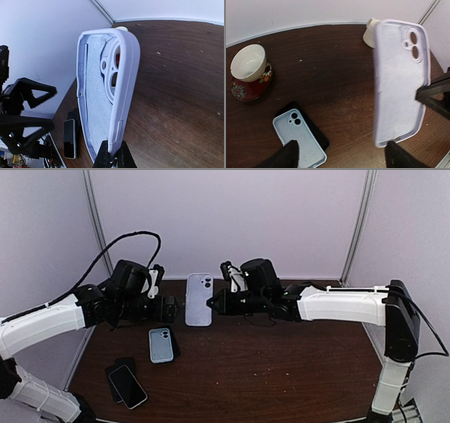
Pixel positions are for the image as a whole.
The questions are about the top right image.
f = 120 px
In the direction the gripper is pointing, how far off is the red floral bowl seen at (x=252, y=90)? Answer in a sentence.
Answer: I'd say 18.6 centimetres.
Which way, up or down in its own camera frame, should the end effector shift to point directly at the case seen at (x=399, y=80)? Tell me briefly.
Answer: In the picture, up.
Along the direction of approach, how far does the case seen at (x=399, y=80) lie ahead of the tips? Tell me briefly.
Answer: About 6.0 centimetres along the axis.
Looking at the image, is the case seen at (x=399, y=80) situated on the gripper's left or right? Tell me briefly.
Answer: Right, judging by the image.
